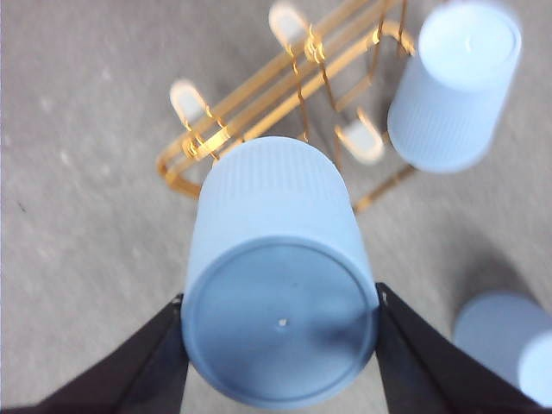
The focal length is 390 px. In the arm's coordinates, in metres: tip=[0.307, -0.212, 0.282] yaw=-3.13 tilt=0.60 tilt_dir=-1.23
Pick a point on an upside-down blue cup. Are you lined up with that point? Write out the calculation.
Upside-down blue cup: pixel (281, 276)
Going straight down, the gripper lands at: (285, 301)
Gap right in the image ≈ 0.004 m
Gap up in the image ≈ 0.007 m
Image right, in the arm's axes = (cos(yaw), sin(yaw)) = (cos(-3.13), sin(-3.13)) = (-1.000, -0.012)
Image up, in the arm's axes = (-sin(yaw), cos(yaw)) = (0.012, -1.000)
Move = gap right × image right + gap up × image up = 0.004 × (-1.000, -0.012) + 0.007 × (0.012, -1.000) = (-0.004, -0.007) m
New position = tip + move = (0.307, -0.212) + (-0.004, -0.007) = (0.303, -0.219) m
Length of the move = √((-0.004)² + (-0.007)²) = 0.008 m
Lined up (within 0.02 m)? 0.008 < 0.02, so yes
